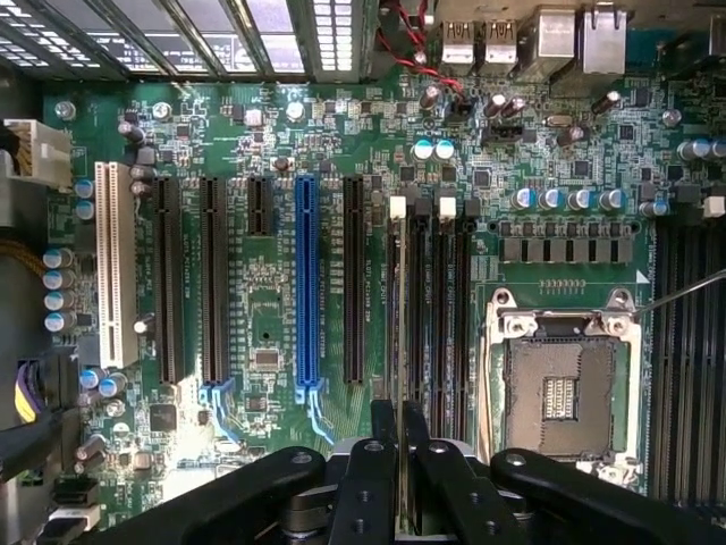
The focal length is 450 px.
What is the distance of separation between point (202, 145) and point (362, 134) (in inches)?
2.79

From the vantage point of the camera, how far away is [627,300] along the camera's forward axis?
0.671 ft

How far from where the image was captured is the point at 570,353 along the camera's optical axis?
0.669ft

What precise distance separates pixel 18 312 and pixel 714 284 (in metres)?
0.307

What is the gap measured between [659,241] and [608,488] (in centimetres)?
15.5

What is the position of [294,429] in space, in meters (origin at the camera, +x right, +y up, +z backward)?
(-0.031, -0.070, -0.204)

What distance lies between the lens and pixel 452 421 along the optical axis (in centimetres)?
20.3

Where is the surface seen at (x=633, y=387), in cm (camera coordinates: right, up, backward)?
(12.7, -5.1, -20.6)

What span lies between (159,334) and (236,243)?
51 mm

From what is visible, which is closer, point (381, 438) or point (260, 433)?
point (381, 438)

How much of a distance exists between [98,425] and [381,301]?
140 millimetres

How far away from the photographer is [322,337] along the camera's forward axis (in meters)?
0.203

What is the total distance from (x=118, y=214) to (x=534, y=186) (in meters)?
0.180

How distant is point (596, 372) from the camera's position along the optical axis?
20.5 centimetres

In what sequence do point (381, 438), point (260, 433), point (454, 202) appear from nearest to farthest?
1. point (381, 438)
2. point (454, 202)
3. point (260, 433)

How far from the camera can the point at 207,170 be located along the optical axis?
197 millimetres

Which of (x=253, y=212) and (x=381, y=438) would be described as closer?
(x=381, y=438)

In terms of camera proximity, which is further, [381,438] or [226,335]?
[226,335]

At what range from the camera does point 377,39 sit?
0.598 ft

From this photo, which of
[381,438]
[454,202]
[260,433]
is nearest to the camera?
[381,438]

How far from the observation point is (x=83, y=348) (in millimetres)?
194

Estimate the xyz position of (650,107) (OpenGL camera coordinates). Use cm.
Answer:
(13.2, 7.8, -20.1)

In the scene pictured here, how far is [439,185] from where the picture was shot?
20.0 cm
